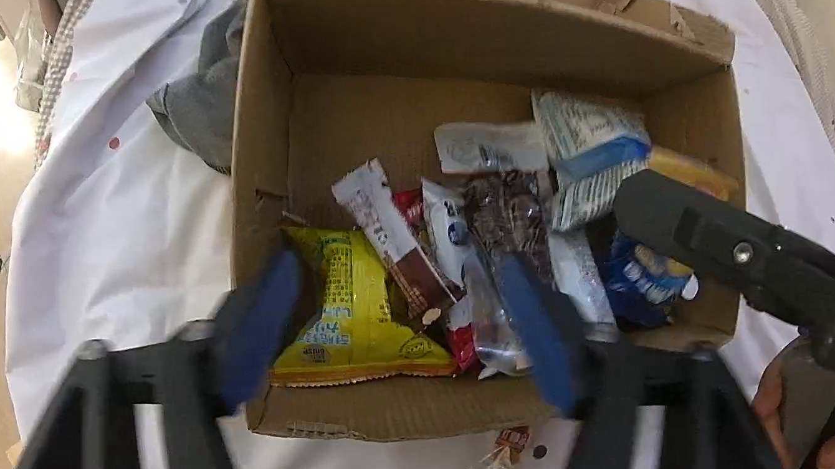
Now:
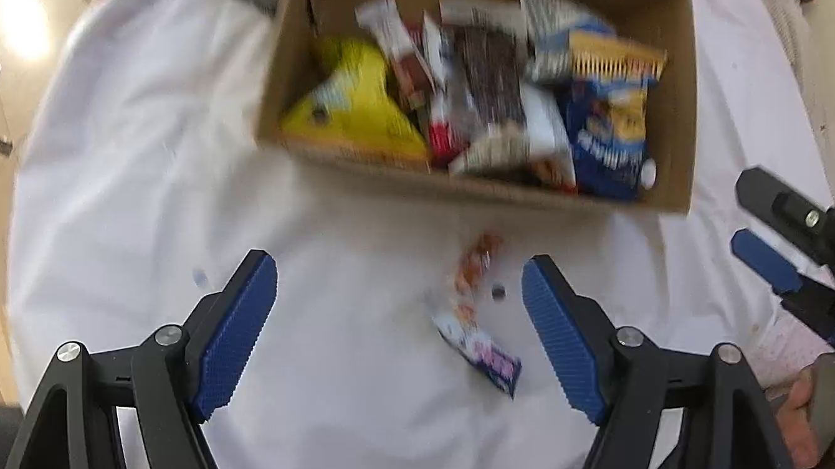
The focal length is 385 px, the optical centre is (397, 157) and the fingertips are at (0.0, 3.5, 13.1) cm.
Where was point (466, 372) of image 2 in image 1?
out of view
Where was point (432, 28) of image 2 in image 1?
[435, 200]
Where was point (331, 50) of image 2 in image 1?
[312, 243]
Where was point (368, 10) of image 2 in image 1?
[349, 188]
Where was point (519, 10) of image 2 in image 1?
[534, 129]
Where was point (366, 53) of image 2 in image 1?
[357, 261]
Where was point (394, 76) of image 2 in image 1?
[397, 286]
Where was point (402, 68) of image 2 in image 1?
[405, 279]
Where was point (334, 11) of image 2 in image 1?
[305, 174]
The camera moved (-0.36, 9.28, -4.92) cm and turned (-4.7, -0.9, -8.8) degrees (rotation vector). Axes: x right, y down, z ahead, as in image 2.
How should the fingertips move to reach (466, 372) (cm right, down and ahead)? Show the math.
Same point in image 1: out of view, so can't triangulate
Estimated depth ≈ 21.4 cm
Right of the camera ≈ 4.3 cm
Down from the camera ≈ 13.6 cm
Offset = (right, down, depth) − fingertips = (4.3, 13.6, 21.4) − (0.0, 3.5, 13.1) = (4.3, 10.1, 8.3) cm
Would closing now pinch that exact spot? no
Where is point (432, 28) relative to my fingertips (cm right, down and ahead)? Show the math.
Same point in image 1: (435, 200)
Lens distortion: small
With the camera's turn undone = (435, 200) rotated by (4.7, 0.9, 8.8) degrees = (436, 174)
Parallax in y = 174 − 28 = 146 px
Pixels from centre = 174 − 157 = 17 px
Depth = (focal length × move down − pixels from centre × move ahead) ÷ parallax = (385 × 9.28 − 17 × (-4.92)) ÷ 146 = (3572.8 − (-83.64)) ÷ 146 = 3656.44 ÷ 146 = 25.0 cm
Right of the camera ≈ 2.4 cm
Down from the camera ≈ -8.7 cm
Offset = (right, down, depth) − fingertips = (2.4, -8.7, 25.0) − (0.0, 3.5, 13.1) = (2.4, -12.2, 11.9) cm
Would closing now pinch that exact spot? no
